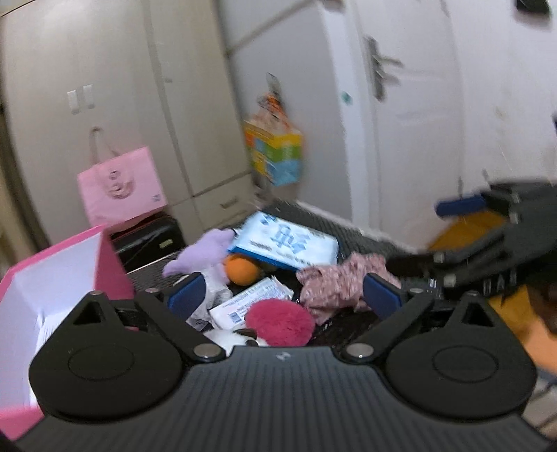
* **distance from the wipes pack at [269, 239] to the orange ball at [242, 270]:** 5.1cm
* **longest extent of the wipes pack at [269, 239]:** 12.6cm
